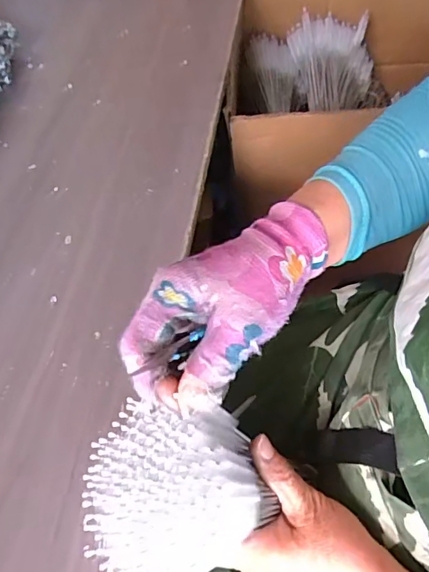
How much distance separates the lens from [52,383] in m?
0.35

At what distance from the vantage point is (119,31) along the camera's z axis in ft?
2.09

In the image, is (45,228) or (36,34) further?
(36,34)

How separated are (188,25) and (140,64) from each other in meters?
0.10

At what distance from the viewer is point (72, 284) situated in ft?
1.33

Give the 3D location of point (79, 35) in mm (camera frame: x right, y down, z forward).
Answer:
(-164, -307, 634)

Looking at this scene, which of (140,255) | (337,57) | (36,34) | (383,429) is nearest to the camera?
(383,429)

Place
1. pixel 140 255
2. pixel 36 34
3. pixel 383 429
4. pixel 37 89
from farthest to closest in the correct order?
pixel 36 34, pixel 37 89, pixel 140 255, pixel 383 429

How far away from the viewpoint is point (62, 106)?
0.53 m

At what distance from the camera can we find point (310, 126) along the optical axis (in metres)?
0.56

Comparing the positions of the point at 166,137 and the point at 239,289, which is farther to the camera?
the point at 166,137

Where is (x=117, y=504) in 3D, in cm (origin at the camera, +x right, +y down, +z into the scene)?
(-5.4, 12.3, 27.3)

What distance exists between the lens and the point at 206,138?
1.660ft

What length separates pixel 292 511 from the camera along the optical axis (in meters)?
0.30

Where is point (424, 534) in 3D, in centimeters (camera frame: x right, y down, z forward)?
(12.5, 14.8, 27.7)

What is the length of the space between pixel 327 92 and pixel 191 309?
522 millimetres

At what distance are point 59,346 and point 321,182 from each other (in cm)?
22.2

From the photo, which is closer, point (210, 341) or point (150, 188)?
point (210, 341)

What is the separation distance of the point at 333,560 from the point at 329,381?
146mm

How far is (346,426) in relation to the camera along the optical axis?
0.34 m

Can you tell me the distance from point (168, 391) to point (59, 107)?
0.38 metres

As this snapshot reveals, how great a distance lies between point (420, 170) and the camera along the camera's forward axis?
0.32 meters

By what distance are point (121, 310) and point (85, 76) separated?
1.044 ft
